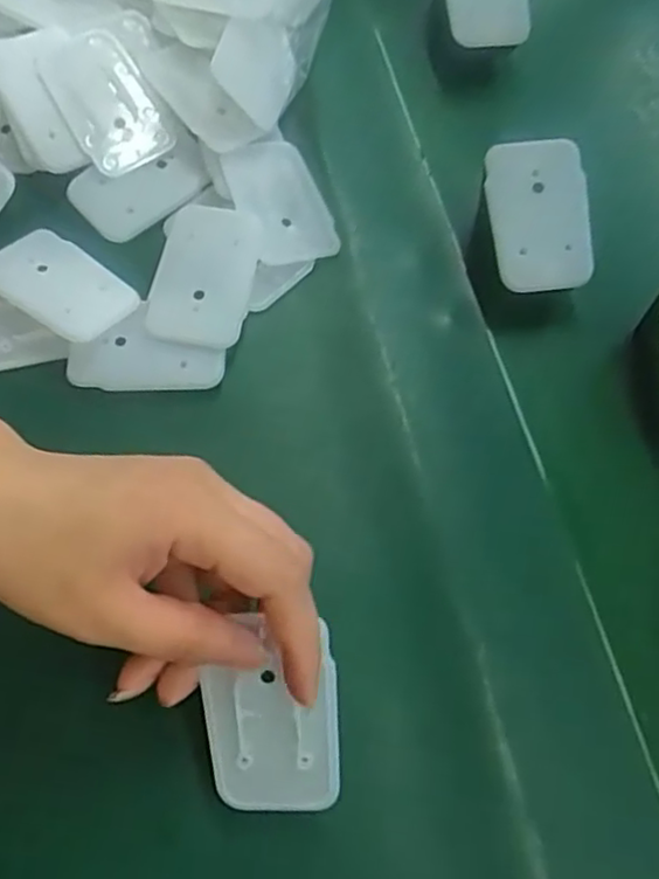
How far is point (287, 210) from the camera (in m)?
0.355
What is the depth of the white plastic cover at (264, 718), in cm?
25.5
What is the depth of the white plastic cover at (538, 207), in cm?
33.5
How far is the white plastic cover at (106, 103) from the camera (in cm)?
37.1
